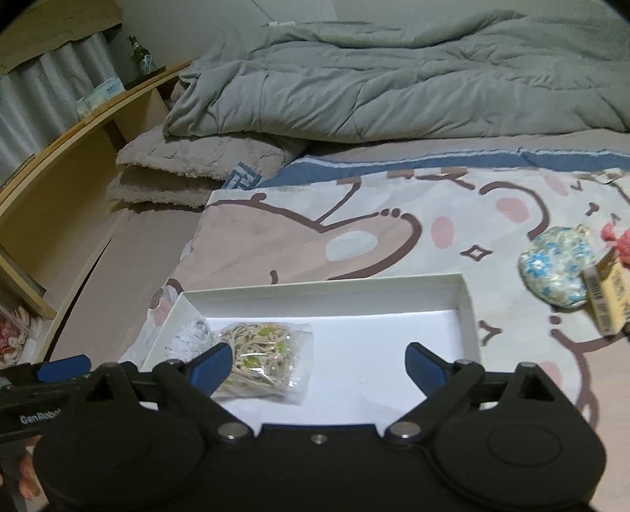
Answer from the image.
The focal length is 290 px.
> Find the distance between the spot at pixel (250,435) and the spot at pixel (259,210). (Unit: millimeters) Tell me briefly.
roughly 418 millimeters
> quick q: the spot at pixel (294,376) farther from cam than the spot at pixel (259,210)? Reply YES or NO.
NO
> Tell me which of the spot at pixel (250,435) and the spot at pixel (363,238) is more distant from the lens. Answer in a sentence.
It would be the spot at pixel (363,238).
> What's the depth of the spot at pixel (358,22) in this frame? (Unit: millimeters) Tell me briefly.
About 710 millimeters.
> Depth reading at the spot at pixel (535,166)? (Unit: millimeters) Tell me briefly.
Looks like 358 millimeters.
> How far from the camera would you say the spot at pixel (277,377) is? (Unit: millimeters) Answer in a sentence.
I'd say 248 millimeters.
